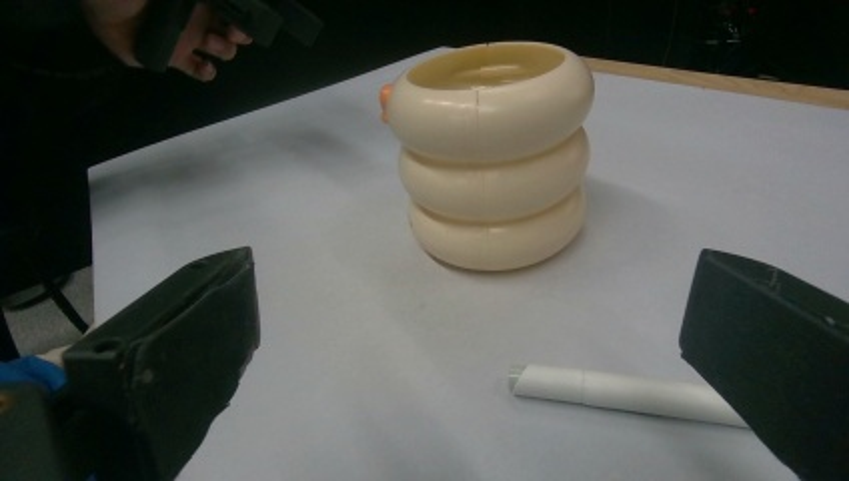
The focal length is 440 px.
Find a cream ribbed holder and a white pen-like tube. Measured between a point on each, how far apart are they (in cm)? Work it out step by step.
Cream ribbed holder: at (487, 105), depth ≈ 18.2 cm
White pen-like tube: at (599, 389), depth ≈ 16.3 cm
Gap across the image ≈ 11.9 cm
Depth gap = 18.2 − 16.3 = 1.9 cm
Total distance = √(gap across the image² + depth gap²) = √(11.9² + 1.9²) = 12.1 cm
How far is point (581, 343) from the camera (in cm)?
19.2
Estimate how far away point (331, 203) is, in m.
0.33
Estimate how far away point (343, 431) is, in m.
0.18
